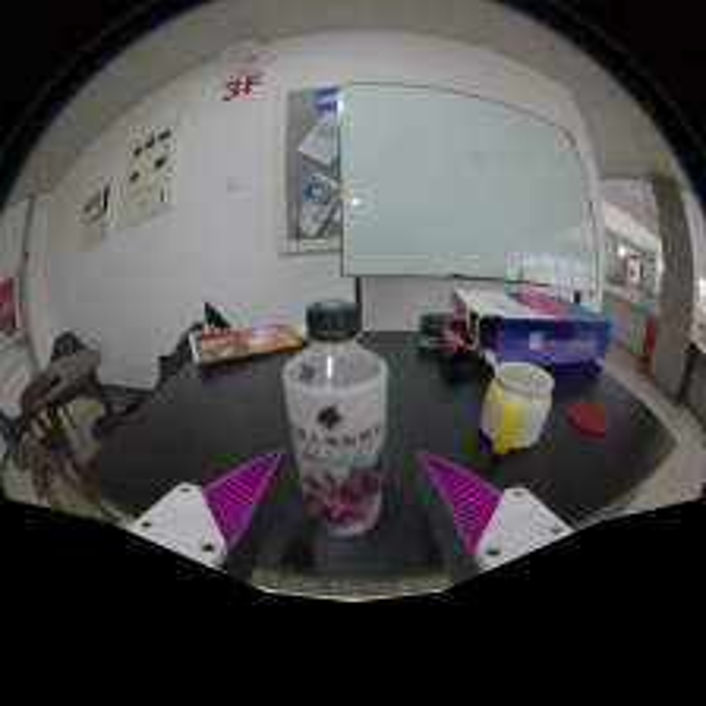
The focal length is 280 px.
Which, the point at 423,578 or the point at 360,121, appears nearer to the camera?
the point at 423,578

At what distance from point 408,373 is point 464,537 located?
42.0cm

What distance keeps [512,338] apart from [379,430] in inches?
17.20

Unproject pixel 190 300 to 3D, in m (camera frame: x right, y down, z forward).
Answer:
(-0.990, -0.311, 1.447)

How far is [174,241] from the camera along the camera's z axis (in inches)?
51.20

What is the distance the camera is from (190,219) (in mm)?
1253

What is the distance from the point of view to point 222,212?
4.092ft

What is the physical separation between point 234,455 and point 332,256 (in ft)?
3.970

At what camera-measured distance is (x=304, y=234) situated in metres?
1.282

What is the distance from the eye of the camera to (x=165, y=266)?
1.358 metres

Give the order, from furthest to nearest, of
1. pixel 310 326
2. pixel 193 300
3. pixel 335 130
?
1. pixel 193 300
2. pixel 335 130
3. pixel 310 326

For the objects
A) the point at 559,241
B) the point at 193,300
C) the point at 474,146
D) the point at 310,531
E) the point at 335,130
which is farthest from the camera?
the point at 193,300

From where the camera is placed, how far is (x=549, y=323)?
46.3 cm

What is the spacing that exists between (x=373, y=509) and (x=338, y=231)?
1302 mm

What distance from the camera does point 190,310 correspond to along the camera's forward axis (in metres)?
1.471

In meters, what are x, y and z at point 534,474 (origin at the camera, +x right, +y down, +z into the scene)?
(0.206, 0.140, 0.240)

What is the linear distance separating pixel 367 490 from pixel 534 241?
3.697 ft

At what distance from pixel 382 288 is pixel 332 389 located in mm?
1247

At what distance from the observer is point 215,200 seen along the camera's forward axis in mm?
1217

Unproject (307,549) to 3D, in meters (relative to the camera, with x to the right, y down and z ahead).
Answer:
(-0.039, 0.167, 0.186)

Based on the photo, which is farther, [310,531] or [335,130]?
[335,130]

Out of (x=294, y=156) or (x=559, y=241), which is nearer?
(x=559, y=241)

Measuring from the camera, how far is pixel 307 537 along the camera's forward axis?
0.198 metres
